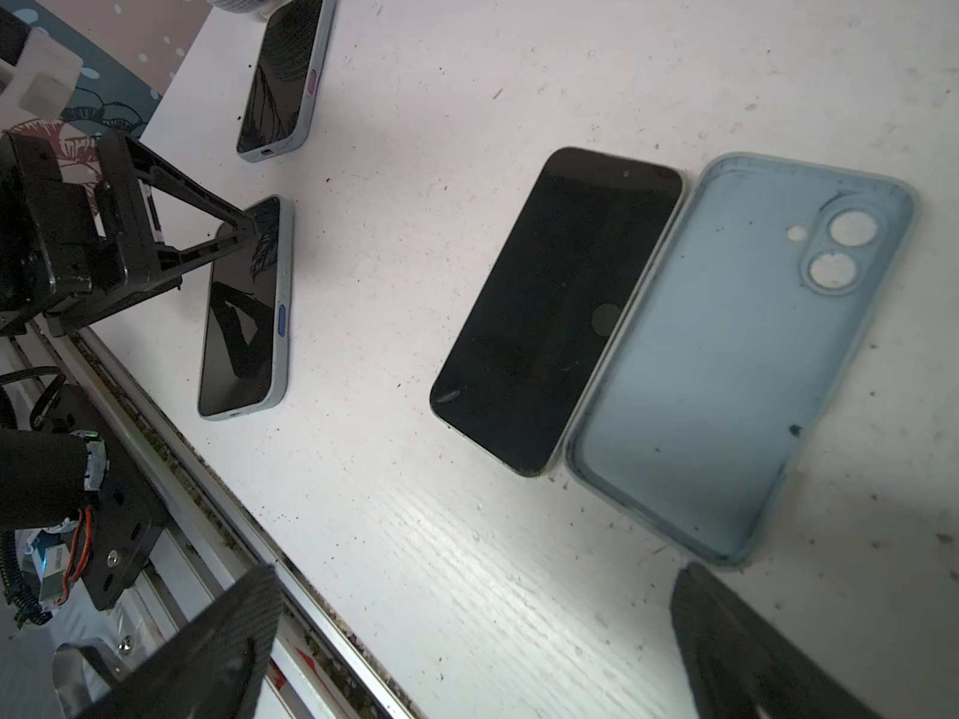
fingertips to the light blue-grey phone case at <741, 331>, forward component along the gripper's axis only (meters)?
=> Approximately 0.087 meters.
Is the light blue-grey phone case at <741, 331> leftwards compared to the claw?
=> No
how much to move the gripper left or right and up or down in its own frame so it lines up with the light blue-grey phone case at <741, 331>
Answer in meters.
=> Right 0.108 meters; up 0.022 meters.
